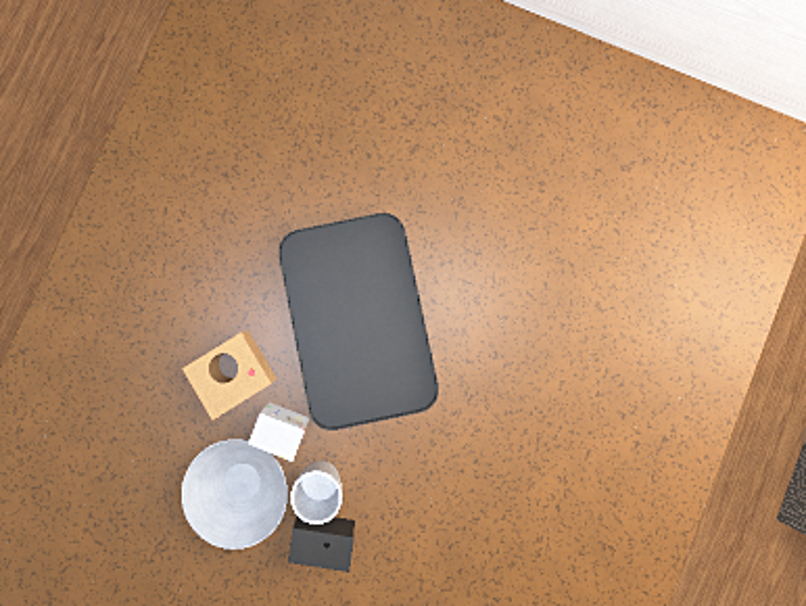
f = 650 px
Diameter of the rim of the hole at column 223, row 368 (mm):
45 millimetres
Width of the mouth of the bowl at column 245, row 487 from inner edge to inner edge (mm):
154 millimetres
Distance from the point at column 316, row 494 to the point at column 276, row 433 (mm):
160 millimetres
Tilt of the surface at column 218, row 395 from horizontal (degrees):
0°
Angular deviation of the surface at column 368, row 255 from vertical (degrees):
90°
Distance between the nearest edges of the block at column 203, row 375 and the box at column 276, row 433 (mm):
26 millimetres
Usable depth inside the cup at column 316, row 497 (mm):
85 millimetres
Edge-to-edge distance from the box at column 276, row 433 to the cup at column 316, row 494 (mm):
27 millimetres
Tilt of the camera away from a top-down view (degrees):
4°
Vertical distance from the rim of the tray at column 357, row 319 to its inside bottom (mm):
23 millimetres
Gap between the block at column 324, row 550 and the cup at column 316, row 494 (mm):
14 millimetres
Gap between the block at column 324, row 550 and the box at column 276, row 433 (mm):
100 millimetres
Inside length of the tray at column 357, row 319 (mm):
318 millimetres
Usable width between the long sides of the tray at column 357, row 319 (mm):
204 millimetres
